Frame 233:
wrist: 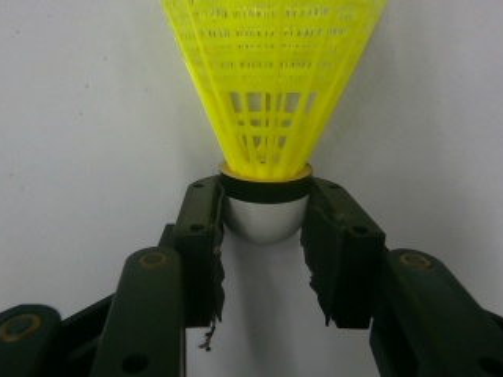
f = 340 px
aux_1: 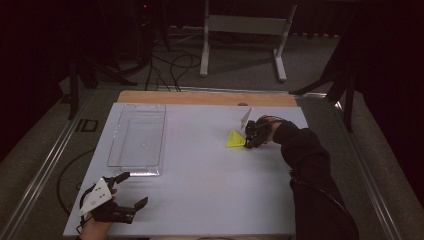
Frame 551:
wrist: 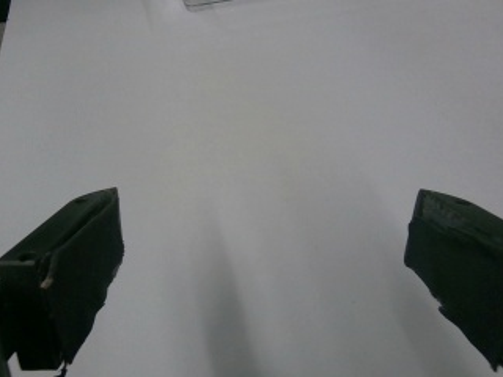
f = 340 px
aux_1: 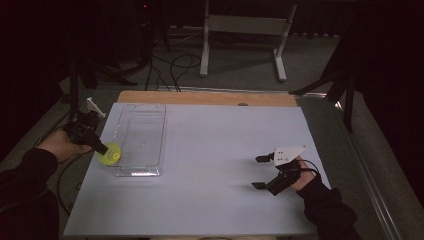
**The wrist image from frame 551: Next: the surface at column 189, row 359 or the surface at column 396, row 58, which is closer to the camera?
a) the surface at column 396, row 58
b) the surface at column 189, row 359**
b

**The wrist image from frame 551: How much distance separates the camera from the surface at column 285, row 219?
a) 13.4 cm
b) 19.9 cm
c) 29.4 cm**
b

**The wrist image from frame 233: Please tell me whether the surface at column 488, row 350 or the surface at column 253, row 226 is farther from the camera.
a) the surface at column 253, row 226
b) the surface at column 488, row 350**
a

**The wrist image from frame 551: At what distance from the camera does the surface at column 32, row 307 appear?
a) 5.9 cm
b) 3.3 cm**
a

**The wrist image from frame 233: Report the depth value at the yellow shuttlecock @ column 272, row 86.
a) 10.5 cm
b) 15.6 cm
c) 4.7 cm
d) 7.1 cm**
d

